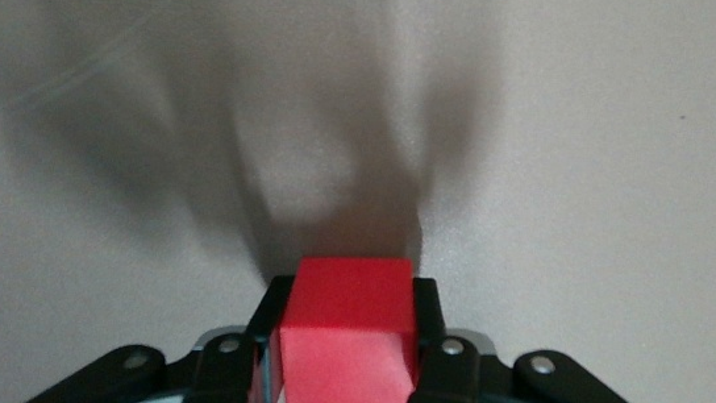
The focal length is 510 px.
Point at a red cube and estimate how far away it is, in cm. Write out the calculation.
Position in the image: (348, 328)
Endpoints: (281, 347), (415, 347)
Apparent size = 415 - 281 = 134 px
True size ~ 3.3 cm
Depth = focal length * true size / apparent size = 510 * 3.3 / 134 = 12.6 cm
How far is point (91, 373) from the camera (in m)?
0.105
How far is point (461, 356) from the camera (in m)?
0.114
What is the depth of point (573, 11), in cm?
14.0
